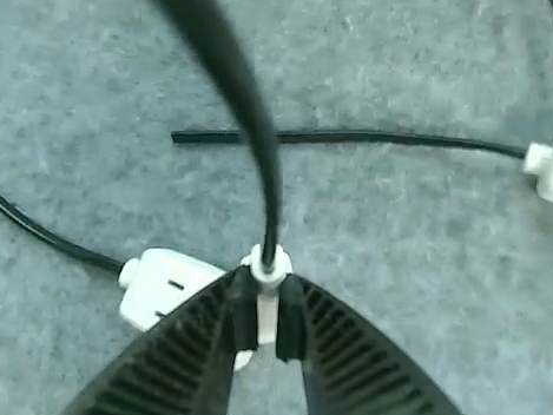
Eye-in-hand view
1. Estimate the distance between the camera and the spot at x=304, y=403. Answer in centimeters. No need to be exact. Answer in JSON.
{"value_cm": 19}
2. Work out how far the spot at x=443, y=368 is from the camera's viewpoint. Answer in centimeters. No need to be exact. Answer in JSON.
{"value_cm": 19}
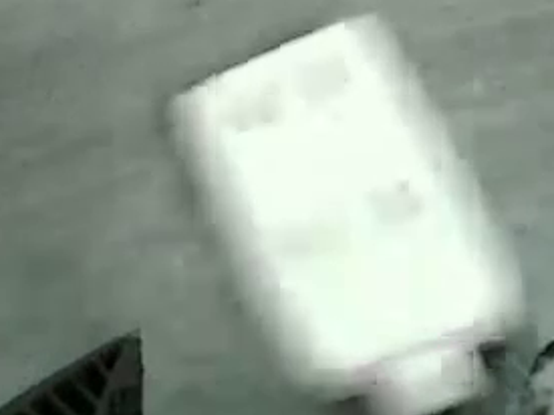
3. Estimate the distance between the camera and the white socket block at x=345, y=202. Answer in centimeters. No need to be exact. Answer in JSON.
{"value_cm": 13}
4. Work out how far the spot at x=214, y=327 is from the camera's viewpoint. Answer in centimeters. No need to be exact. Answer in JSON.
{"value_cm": 13}
